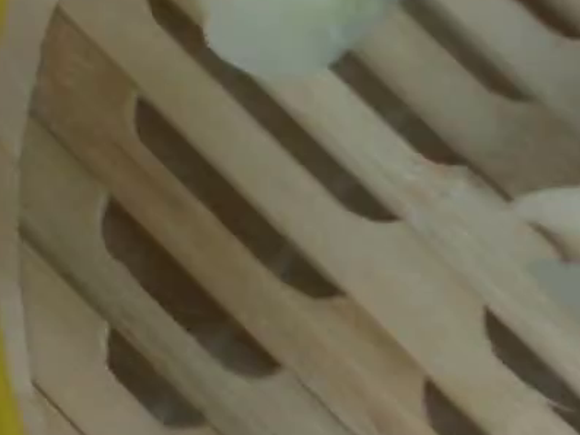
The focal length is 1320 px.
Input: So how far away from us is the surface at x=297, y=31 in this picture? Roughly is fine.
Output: 20 cm.
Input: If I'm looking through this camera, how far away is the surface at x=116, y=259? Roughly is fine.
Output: 20 cm.
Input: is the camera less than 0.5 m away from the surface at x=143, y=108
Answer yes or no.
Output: Yes.
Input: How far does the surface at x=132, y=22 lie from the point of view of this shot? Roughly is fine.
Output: 21 cm.
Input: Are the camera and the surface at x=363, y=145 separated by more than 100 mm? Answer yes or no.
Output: Yes.
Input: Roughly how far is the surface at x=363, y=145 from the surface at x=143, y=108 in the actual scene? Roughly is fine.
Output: 3 cm.
